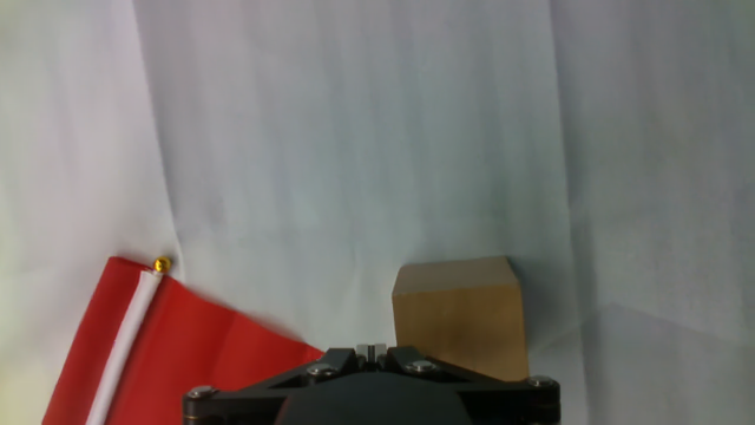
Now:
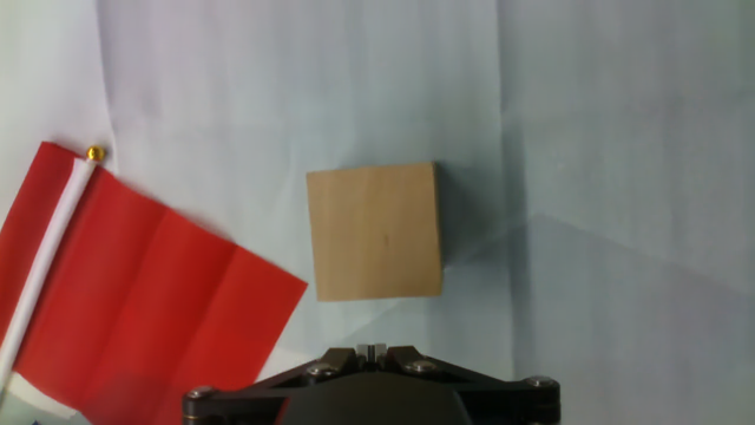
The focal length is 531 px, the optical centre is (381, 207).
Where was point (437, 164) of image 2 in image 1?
[509, 260]
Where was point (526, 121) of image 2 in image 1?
[595, 213]
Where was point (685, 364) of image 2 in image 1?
out of view
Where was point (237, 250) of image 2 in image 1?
[308, 349]
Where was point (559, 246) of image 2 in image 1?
[633, 334]
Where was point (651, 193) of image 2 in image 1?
[724, 279]
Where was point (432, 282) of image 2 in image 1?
hidden
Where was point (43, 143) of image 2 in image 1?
[110, 258]
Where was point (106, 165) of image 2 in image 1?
[173, 275]
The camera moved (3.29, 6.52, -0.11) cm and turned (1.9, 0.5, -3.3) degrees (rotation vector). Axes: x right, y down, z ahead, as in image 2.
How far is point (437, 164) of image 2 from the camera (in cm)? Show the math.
Match in image 1: (509, 260)
Lens distortion: small
Corrected for the turn = (509, 260) rotated by (-1.9, -0.5, 3.3) degrees = (501, 285)
Disparity in y = 285 − 164 = 121 px
Pixels from centre = 285 − 207 = 78 px
Depth = (focal length × move down − pixels from centre × move ahead) ÷ disparity = (531 × 6.52 − 78 × (-0.11)) ÷ 121 = (3462.12 − (-8.58)) ÷ 121 = 3470.7 ÷ 121 = 28.7 cm
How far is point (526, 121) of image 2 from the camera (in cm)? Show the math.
Match in image 1: (595, 213)
Lens distortion: small
Corrected for the turn = (595, 213) rotated by (-1.9, -0.5, 3.3) degrees = (589, 243)
Disparity in y = 243 − 121 = 122 px
Pixels from centre = 243 − 207 = 36 px
Depth = (focal length × move down − pixels from centre × move ahead) ÷ disparity = (531 × 6.52 − 36 × (-0.11)) ÷ 122 = (3462.12 − (-3.96)) ÷ 122 = 3466.08 ÷ 122 = 28.4 cm
